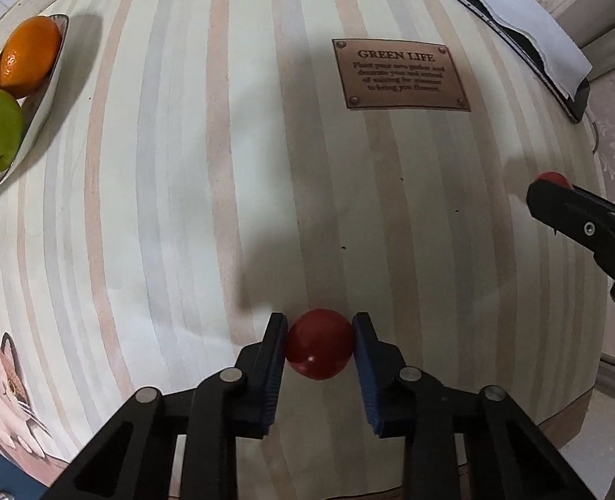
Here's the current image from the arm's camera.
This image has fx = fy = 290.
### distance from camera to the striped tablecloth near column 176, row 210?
0.128 m.

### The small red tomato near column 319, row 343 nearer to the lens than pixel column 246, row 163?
Yes.

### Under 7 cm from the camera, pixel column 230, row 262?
No.

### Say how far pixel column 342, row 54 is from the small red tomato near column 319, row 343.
0.145 m.

